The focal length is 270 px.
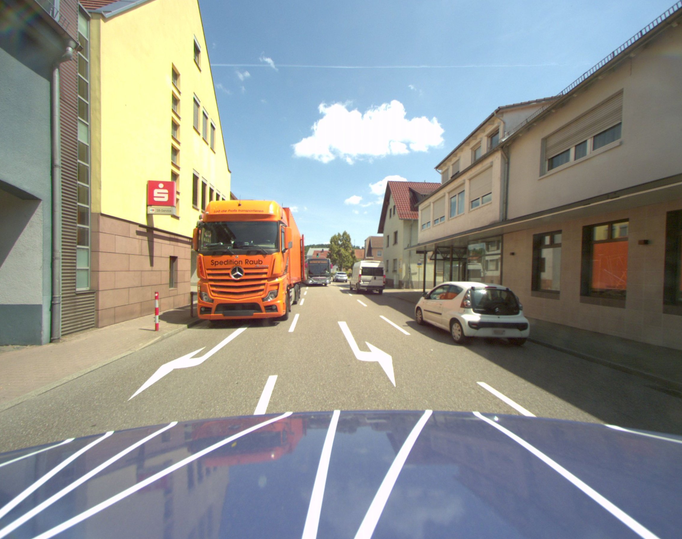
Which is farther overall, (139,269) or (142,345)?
(139,269)

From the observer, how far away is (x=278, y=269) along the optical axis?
306 inches

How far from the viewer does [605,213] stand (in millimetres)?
6534

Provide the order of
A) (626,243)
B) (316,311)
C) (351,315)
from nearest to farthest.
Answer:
(626,243) < (351,315) < (316,311)

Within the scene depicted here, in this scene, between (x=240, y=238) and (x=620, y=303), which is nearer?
(x=620, y=303)

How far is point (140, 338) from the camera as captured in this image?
6.67 meters

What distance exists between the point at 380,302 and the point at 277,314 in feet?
30.5

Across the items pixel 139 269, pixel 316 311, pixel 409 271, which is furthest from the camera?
pixel 409 271

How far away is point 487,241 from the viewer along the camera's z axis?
13510mm

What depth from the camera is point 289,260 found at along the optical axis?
32.7 ft

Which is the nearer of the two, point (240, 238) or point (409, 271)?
point (240, 238)

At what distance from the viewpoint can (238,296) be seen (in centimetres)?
755

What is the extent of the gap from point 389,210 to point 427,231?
1343 centimetres

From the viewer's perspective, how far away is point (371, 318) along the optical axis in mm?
10120

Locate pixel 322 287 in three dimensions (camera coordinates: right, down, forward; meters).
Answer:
(-1.91, 1.85, 27.80)

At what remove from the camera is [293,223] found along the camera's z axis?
11660 mm

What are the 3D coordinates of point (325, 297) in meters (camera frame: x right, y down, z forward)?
(-1.00, 1.83, 17.97)

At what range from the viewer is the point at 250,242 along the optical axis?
9.69 metres

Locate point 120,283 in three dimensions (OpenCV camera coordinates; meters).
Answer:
(-6.32, 0.42, 7.69)

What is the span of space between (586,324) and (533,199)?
452 centimetres

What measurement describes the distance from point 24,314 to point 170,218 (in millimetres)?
4730

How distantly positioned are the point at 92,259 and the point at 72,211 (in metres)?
1.22

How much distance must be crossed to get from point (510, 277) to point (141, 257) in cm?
1325
